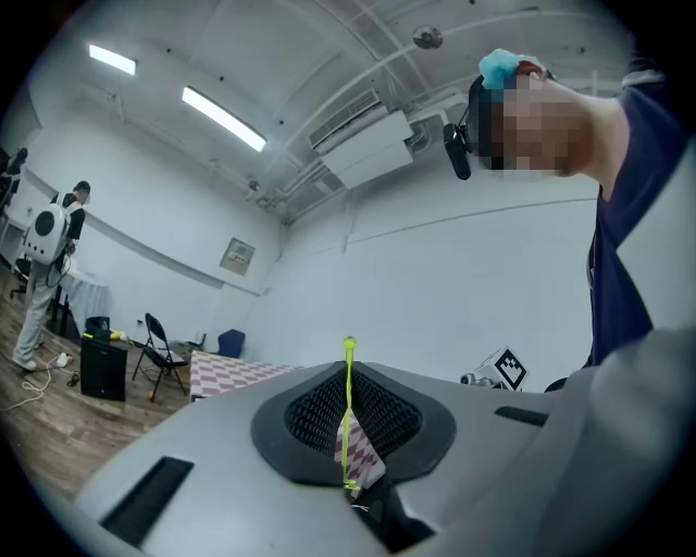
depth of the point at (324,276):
1823 millimeters
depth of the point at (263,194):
2521 millimeters
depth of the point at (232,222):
2435 millimeters
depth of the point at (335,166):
1632 millimeters
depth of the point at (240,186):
2425 millimeters
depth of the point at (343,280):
1616 millimeters
